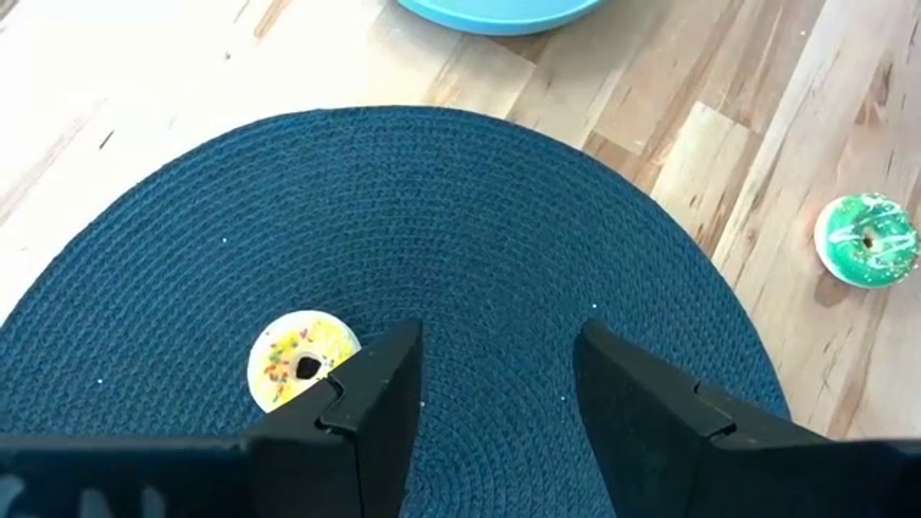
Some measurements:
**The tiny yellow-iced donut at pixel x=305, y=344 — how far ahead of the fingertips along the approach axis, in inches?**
Looks like 3.4 inches.

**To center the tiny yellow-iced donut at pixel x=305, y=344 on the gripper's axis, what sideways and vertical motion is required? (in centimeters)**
Move 8.1 centimeters to the left and 4.9 centimeters down.

